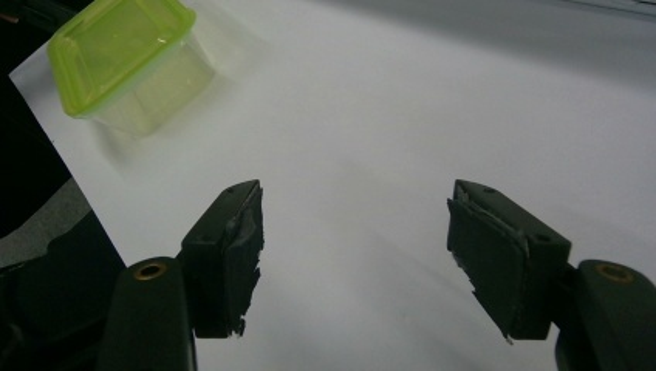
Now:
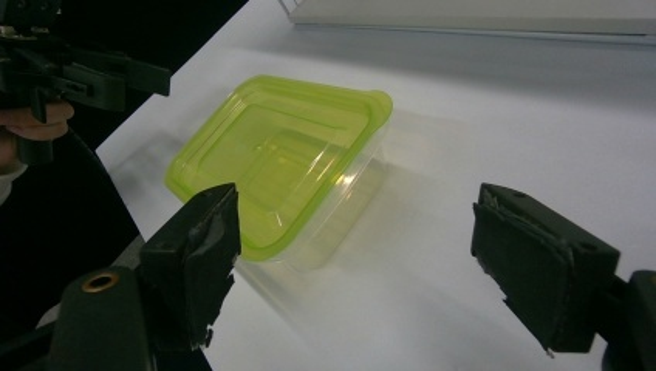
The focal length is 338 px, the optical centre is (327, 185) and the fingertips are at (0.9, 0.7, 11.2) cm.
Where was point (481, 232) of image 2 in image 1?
[460, 192]
